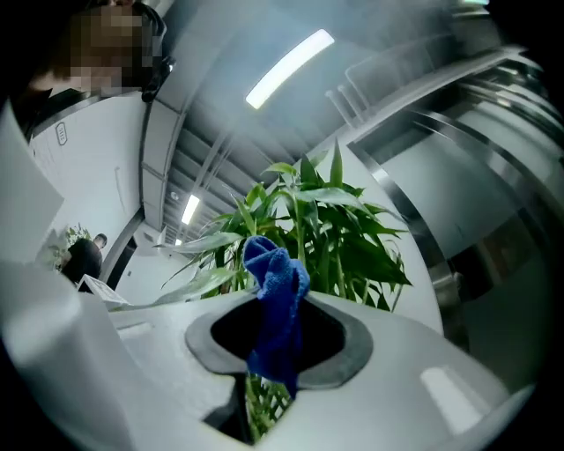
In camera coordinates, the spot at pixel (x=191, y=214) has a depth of 2.73 m.
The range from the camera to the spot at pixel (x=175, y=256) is 4.36 m.
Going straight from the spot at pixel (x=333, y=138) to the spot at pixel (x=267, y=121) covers 0.94 m.
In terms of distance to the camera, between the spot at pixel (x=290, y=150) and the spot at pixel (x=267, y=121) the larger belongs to the spot at pixel (x=290, y=150).
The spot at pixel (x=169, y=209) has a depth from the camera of 3.08 m.
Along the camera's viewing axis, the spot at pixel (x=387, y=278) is 0.23 m out.
